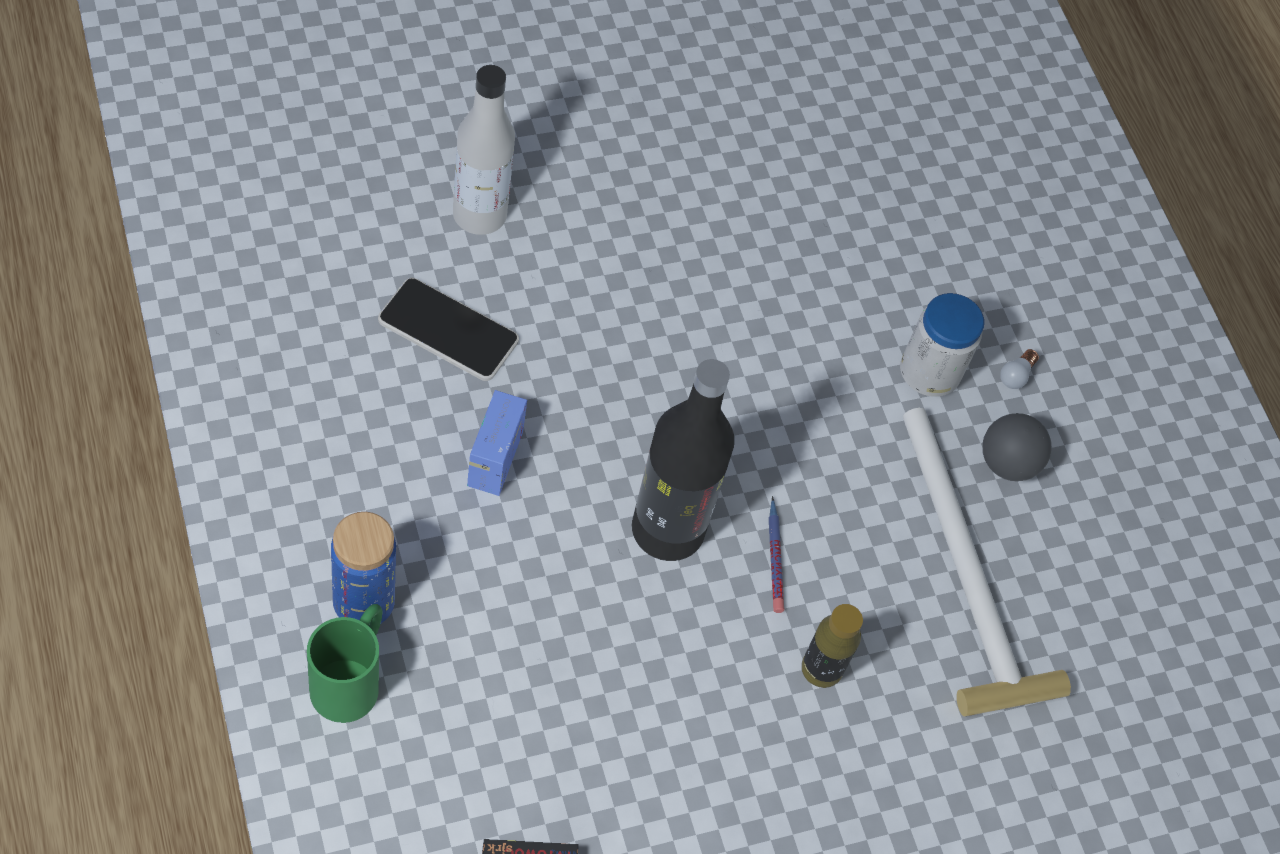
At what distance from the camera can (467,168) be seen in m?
2.074

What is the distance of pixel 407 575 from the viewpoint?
1.952 metres

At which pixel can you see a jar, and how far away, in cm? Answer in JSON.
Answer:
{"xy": [942, 344], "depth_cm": 204.5}

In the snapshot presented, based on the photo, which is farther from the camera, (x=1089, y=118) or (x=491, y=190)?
(x=1089, y=118)

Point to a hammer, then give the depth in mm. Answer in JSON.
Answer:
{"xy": [977, 591], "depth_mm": 1991}

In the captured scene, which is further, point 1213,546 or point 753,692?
point 1213,546

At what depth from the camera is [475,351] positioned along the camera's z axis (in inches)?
81.96

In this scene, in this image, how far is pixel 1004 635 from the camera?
6.468ft

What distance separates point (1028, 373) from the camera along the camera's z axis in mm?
2133

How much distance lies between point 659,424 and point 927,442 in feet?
1.185

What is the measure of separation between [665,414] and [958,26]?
81.6 centimetres

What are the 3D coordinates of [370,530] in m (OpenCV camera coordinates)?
(-0.247, 0.095, 1.814)

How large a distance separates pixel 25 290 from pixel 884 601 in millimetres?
1712

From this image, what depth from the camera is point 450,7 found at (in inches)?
91.52

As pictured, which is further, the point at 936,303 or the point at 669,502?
the point at 936,303

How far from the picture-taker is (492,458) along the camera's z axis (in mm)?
1952

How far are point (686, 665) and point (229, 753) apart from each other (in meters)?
1.084

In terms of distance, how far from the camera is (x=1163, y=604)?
6.684 ft

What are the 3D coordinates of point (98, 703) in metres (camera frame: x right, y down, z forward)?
(-0.769, 0.393, 2.809)
